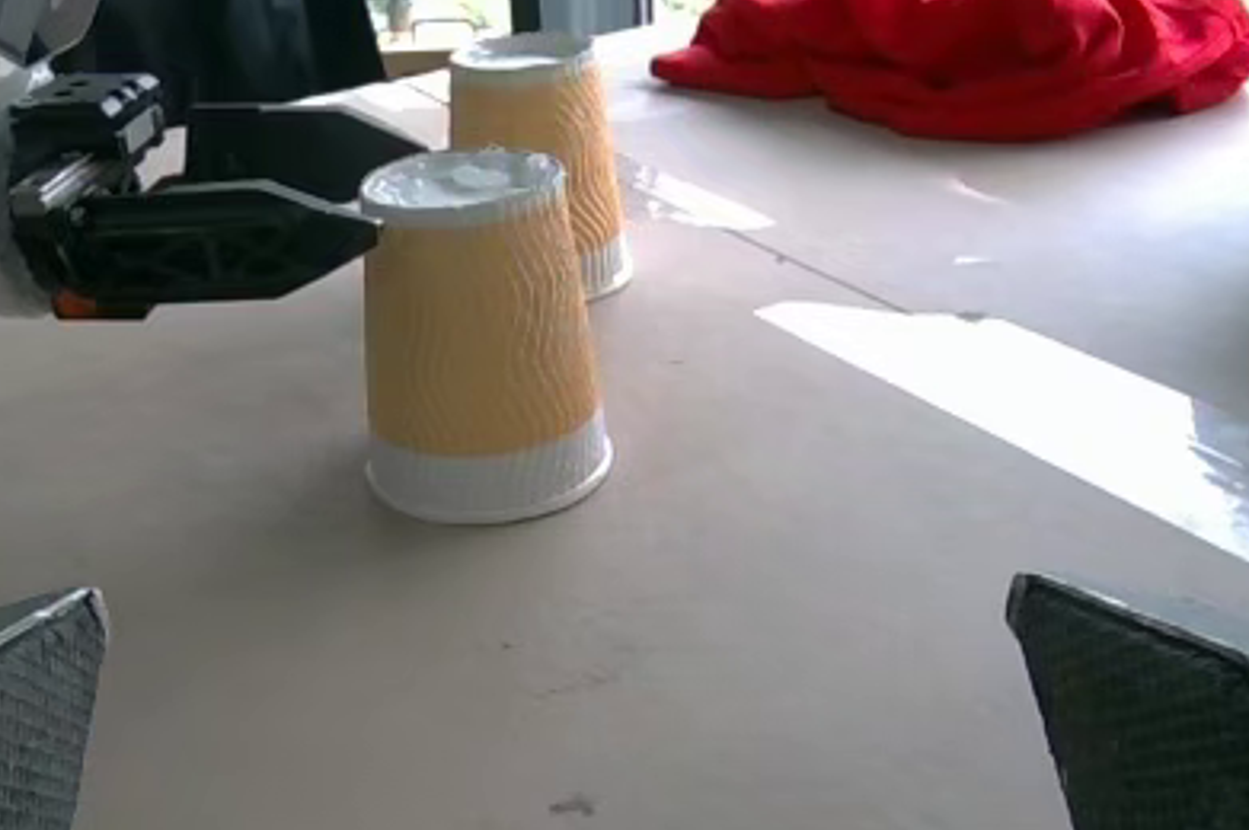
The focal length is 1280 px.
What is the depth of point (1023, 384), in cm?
38.0
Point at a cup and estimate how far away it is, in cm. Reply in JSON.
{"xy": [487, 403], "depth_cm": 33.1}
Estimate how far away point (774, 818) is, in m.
0.24
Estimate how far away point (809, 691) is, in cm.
27.3
